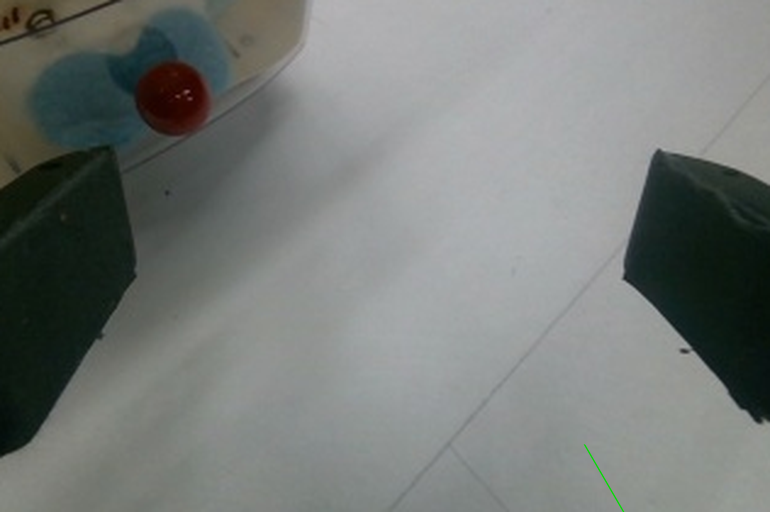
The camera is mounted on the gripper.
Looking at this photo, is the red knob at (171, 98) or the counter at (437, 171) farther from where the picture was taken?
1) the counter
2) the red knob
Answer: 1)
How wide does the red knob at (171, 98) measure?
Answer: 1.7 centimeters
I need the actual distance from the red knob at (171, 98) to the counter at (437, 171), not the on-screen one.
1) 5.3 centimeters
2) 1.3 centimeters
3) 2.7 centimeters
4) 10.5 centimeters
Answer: 4)
